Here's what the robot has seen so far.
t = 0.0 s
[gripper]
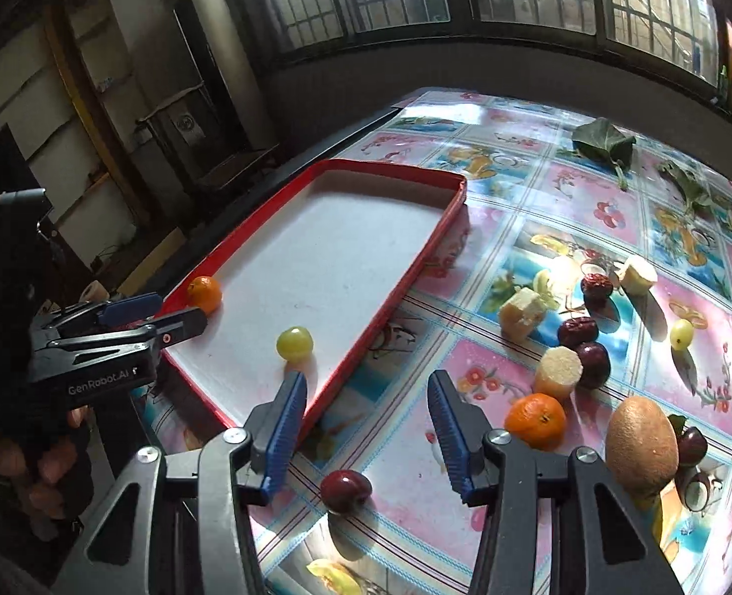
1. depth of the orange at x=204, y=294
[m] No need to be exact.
Around 0.26 meters
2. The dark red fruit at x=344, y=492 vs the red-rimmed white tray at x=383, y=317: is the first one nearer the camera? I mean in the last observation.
Yep
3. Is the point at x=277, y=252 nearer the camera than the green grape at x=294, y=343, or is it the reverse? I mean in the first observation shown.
The green grape at x=294, y=343
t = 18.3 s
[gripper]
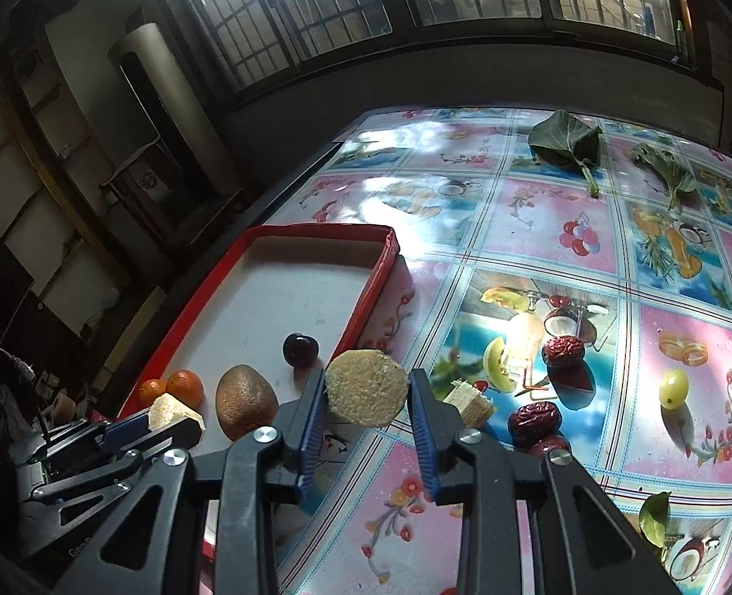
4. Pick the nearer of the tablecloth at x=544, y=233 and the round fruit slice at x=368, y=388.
The round fruit slice
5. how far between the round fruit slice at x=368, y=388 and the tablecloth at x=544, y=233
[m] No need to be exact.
Around 0.23 meters
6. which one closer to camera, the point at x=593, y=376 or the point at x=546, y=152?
The point at x=593, y=376
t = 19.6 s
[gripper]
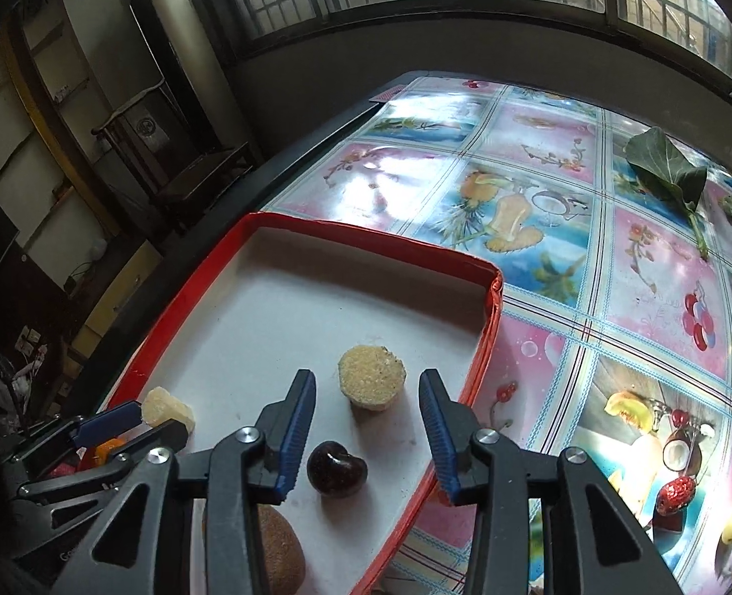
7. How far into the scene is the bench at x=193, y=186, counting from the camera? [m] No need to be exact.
Around 1.08 meters
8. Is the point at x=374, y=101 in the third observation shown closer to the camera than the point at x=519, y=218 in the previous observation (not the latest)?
Nope
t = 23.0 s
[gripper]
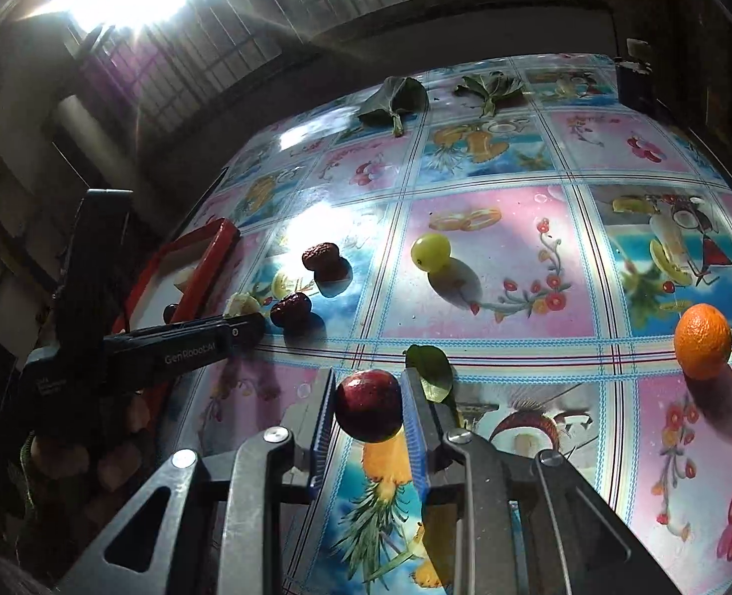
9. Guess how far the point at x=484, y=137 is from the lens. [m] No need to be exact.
Around 0.26 meters
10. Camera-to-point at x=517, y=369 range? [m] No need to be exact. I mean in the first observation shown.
Around 0.18 meters
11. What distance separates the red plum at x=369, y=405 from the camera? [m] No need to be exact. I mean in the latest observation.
Around 0.11 meters
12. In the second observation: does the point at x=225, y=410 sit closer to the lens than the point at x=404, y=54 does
Yep
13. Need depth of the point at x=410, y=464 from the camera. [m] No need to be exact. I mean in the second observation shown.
Around 0.16 meters
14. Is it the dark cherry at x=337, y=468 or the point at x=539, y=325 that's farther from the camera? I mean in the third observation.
The point at x=539, y=325
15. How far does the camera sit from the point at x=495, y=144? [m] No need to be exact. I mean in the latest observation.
Around 0.25 meters
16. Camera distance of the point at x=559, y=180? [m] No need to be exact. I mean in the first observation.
Around 0.29 meters
